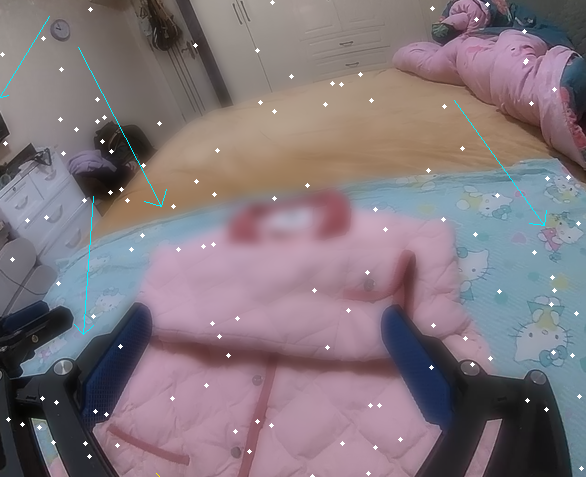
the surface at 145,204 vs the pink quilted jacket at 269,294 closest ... The pink quilted jacket at 269,294
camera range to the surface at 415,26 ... 185.1 cm
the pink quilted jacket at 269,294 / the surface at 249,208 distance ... 25.2 cm
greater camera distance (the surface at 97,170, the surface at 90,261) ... The surface at 97,170
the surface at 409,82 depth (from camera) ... 116.1 cm
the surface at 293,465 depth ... 22.3 cm
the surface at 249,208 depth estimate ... 56.6 cm
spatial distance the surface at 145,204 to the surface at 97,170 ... 106.1 cm
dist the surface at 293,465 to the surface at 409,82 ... 147.7 cm
